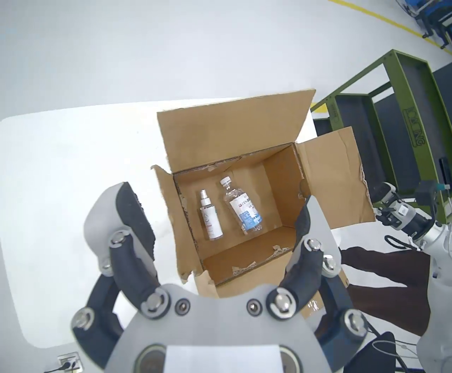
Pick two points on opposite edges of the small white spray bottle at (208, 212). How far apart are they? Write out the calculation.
True size: about 13.7 cm
Opposite edges: (202, 189), (216, 238)
Size in pixels = sqrt((216 - 202)^2 + (238 - 189)^2) = 51 px
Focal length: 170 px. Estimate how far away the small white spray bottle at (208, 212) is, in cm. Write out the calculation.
Distance = focal length * true size / size in pixels = 170 * 13.7 / 51 = 45.7 cm
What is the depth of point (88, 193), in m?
0.421
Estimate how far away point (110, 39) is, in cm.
106.1
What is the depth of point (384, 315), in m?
0.718
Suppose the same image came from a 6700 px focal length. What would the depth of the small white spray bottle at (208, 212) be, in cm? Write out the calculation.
Distance = focal length * true size / size in pixels = 6700 * 13.7 / 51 = 1799.8 cm
